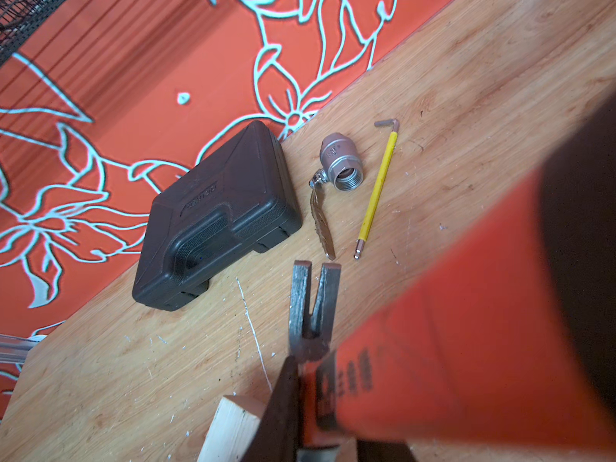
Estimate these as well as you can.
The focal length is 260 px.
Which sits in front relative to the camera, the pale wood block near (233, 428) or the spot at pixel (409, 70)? the pale wood block near (233, 428)
